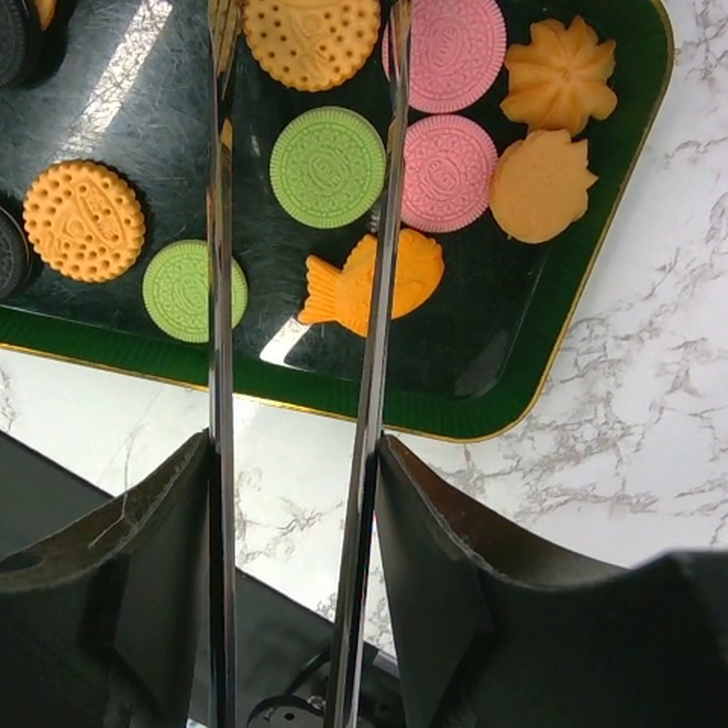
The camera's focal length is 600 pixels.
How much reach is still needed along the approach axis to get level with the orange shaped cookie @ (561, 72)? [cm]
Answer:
13.7 centimeters
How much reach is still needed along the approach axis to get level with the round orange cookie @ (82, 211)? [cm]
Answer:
11.8 centimeters
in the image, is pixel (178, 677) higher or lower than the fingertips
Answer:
Lower
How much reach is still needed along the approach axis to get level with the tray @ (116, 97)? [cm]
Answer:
14.7 centimeters
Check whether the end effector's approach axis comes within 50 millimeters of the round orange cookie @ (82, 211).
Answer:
No
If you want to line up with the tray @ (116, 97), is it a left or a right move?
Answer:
Left
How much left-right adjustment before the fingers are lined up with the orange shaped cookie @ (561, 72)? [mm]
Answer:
97 millimeters right
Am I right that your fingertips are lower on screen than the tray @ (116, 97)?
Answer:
Yes
